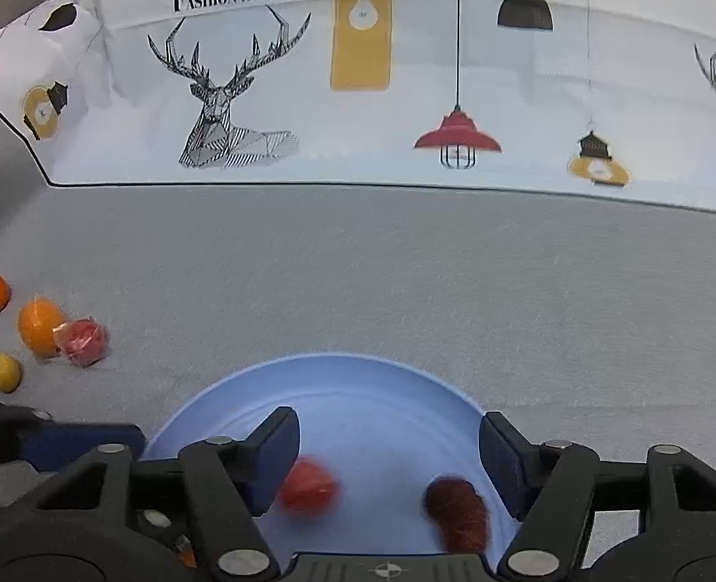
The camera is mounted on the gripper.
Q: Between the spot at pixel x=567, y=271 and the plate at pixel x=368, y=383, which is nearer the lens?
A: plate at pixel x=368, y=383
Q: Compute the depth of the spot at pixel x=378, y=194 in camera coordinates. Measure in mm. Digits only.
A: 415
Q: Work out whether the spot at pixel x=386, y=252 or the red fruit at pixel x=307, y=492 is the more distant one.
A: spot at pixel x=386, y=252
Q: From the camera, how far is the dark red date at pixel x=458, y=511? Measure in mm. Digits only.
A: 211
